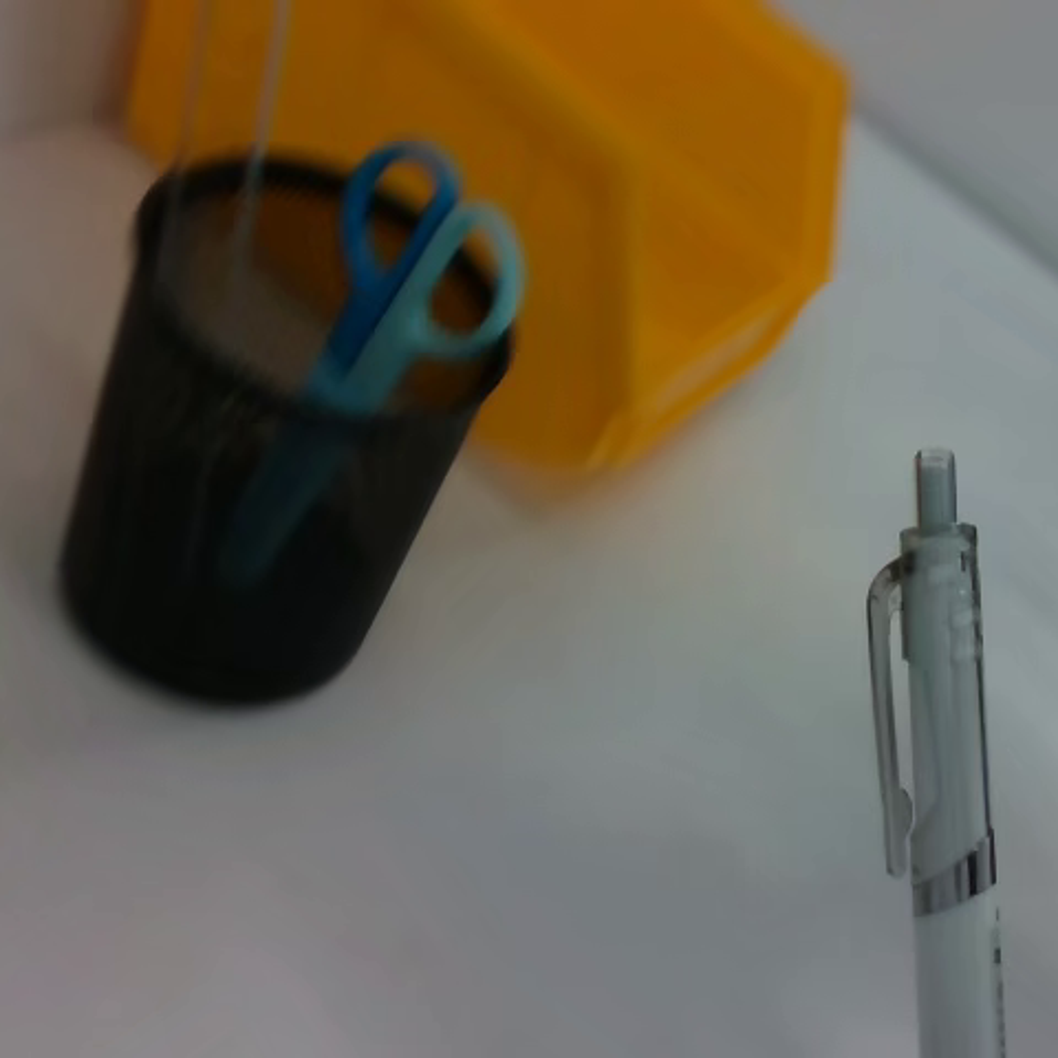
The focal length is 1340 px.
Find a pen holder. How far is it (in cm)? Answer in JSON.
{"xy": [236, 486], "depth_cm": 28.6}
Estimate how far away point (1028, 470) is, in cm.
58.0
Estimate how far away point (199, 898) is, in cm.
29.8
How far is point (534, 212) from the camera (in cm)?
37.5
